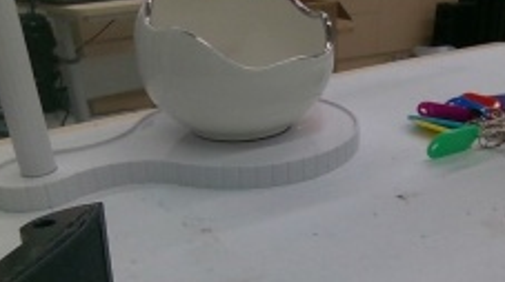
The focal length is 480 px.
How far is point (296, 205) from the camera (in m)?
0.28
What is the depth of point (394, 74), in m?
0.55
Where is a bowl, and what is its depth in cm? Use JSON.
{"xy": [232, 41], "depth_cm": 37.5}
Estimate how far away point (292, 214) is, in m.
0.27
